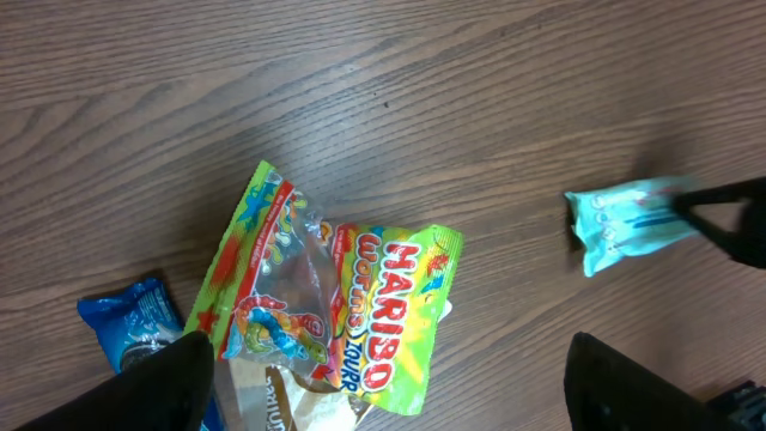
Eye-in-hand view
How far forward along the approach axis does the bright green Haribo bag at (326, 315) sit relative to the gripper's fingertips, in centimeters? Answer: 14.0 cm ahead.
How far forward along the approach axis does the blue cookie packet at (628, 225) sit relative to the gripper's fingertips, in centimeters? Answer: 27.6 cm ahead.
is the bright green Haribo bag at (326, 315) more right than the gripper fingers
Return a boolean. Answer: False
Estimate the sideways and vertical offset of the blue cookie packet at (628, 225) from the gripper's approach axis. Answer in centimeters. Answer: Move 24.7 cm right and 10.7 cm down.
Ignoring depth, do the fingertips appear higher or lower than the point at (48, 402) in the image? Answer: In the image, the fingertips appear higher than the point at (48, 402).
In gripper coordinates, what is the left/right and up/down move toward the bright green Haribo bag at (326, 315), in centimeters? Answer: Go 3.9 cm left and 10.6 cm down.
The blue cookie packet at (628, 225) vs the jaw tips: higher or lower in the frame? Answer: In the frame, the blue cookie packet at (628, 225) appears higher than the jaw tips.
